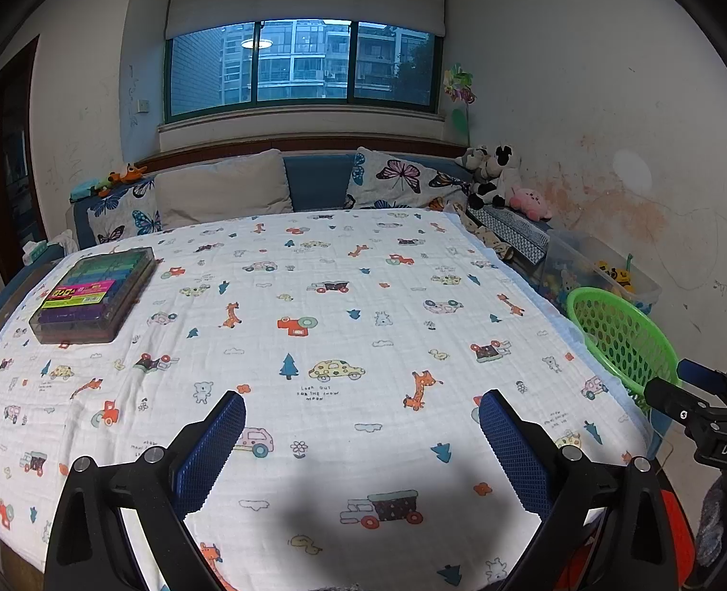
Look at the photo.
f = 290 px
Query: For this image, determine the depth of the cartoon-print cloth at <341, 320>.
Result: approximately 1.1 feet
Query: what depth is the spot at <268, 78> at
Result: approximately 5.2 feet
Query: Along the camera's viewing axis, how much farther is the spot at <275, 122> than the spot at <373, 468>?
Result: approximately 4.9 feet
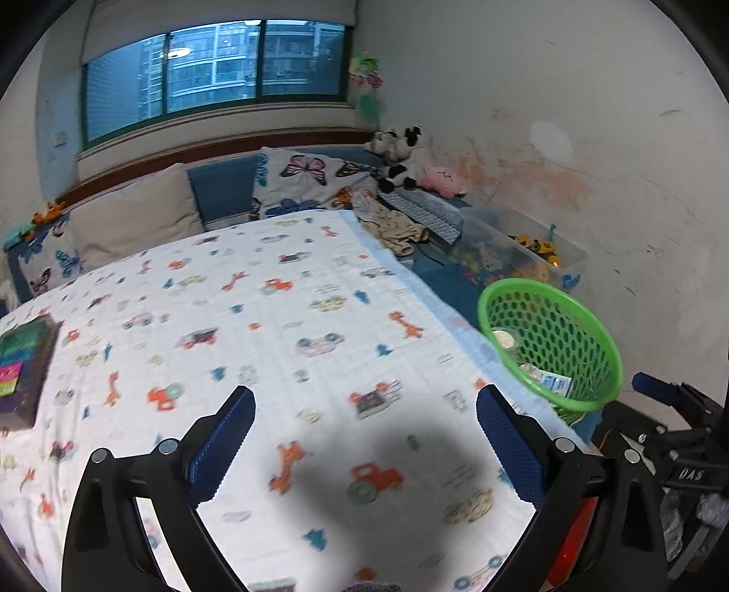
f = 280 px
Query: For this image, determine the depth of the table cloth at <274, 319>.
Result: approximately 1.1 feet
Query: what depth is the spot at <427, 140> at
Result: approximately 3.9 feet
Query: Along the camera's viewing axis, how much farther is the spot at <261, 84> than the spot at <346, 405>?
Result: approximately 3.8 feet
